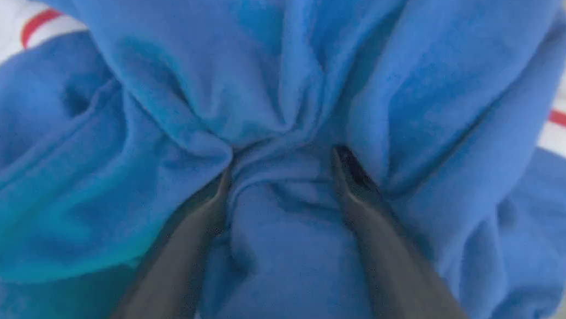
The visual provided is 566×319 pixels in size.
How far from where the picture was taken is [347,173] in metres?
0.093

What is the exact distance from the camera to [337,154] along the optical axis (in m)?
0.098

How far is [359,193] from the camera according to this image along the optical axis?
8.6 centimetres

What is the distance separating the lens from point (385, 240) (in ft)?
0.239

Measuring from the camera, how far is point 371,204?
0.082m

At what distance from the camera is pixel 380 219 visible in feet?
0.253

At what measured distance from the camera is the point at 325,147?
101mm

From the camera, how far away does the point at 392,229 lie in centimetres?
7.4

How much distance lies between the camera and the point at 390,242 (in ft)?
0.236
